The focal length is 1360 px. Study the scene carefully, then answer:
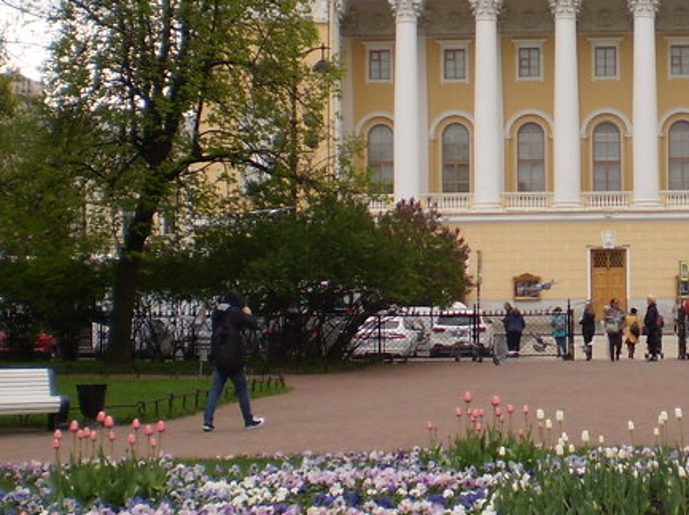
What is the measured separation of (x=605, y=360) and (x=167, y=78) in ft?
40.9

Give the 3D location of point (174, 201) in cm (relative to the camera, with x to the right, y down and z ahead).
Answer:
(-359, -122, 2974)

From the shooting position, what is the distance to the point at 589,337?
118 ft

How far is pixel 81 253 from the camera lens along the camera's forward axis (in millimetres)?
30469

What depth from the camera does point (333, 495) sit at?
33.0 ft

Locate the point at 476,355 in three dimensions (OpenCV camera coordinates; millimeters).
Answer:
(3332, 2465, 34362)

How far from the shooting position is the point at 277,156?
30.6m

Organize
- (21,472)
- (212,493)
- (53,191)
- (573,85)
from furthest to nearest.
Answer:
(573,85) → (53,191) → (21,472) → (212,493)

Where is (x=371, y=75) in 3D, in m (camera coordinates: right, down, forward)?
(1.10, -7.36, 55.01)

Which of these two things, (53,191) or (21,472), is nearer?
(21,472)

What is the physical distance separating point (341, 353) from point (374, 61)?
84.6ft

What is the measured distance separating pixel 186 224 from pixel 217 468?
20011 mm

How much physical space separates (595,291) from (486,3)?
461 inches

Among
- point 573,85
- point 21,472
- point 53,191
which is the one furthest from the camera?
point 573,85

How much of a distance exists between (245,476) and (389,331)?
2313cm

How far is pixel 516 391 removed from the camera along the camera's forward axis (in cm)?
2271

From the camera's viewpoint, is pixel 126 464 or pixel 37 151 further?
pixel 37 151

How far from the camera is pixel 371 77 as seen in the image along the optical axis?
55.0 metres

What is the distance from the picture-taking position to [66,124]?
2889 cm

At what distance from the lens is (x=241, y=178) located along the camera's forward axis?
3905cm

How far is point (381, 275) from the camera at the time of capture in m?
29.5

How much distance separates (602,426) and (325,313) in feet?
47.2

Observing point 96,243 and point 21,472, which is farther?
point 96,243
